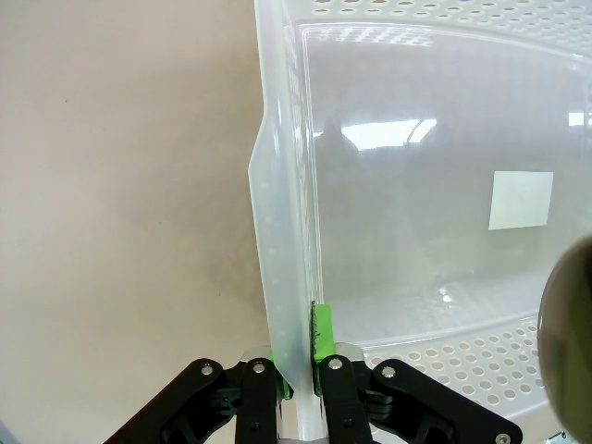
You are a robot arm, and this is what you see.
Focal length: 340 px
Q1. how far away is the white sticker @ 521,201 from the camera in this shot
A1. Roughly 6.4 inches.

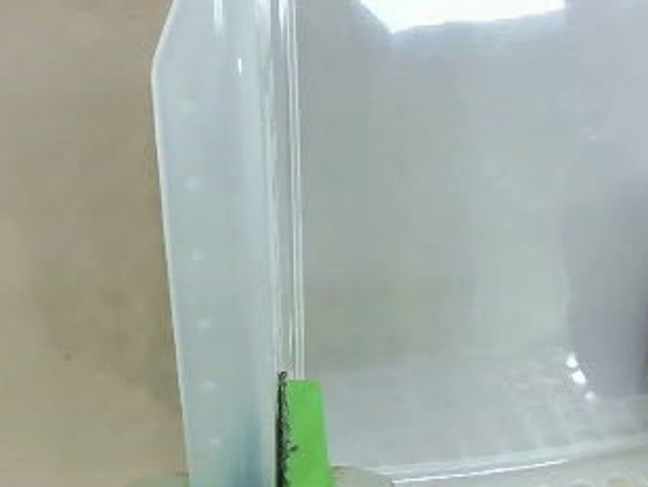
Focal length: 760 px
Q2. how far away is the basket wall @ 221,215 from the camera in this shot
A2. Roughly 3.6 inches.

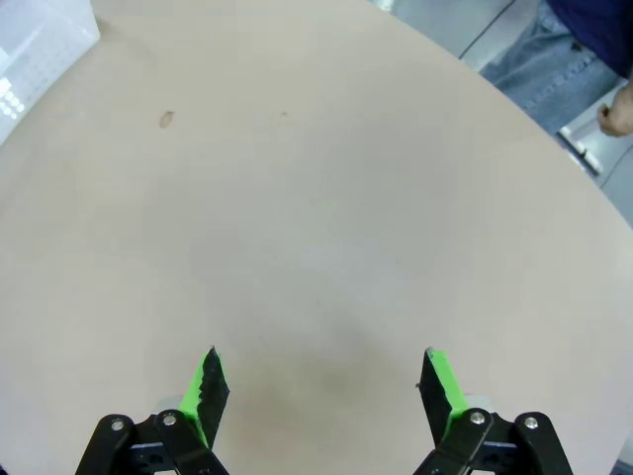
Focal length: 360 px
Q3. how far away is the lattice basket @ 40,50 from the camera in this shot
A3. Roughly 8.1 inches.

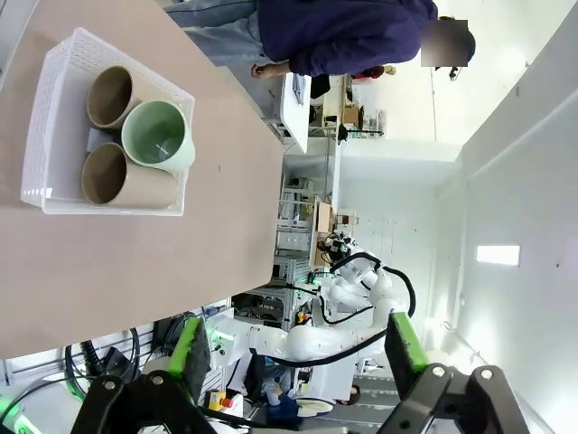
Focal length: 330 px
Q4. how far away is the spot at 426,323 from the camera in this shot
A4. Roughly 189.4 inches.

